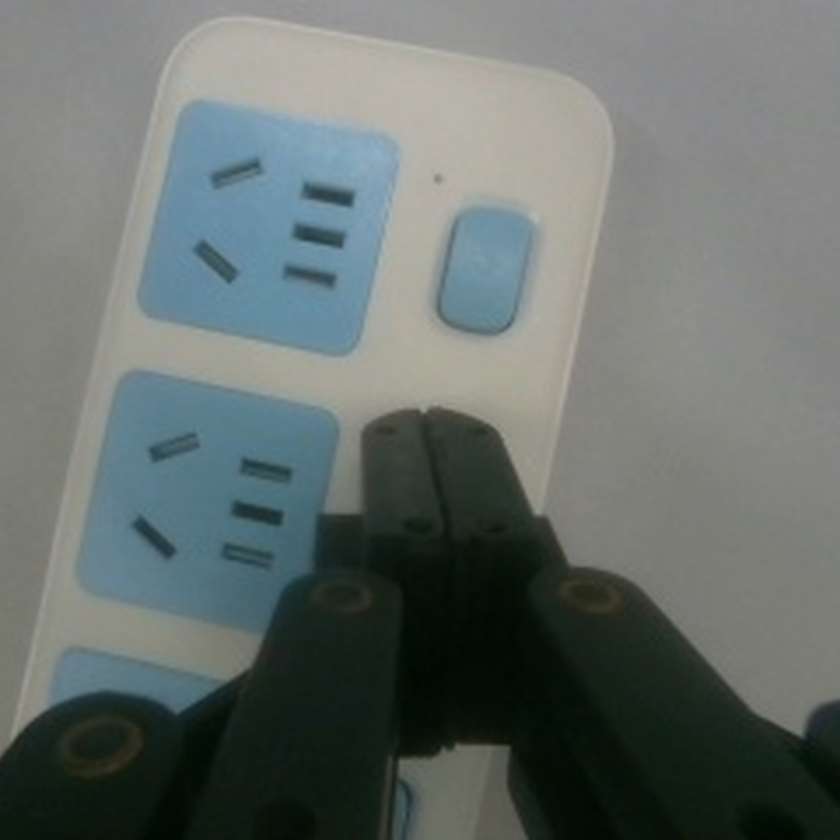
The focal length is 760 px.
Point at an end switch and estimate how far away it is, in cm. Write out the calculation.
Location: (484, 267)
Opposite edges: (473, 329), (497, 209)
Apparent span = sqrt((497 - 473)**2 + (329 - 209)**2) = 122 px
Real span ~ 1.7 cm
Depth = focal length * real span / apparent span = 760 * 1.7 / 122 = 10.6 cm
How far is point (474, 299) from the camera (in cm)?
10.5
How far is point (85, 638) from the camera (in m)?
0.11
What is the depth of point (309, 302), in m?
0.11
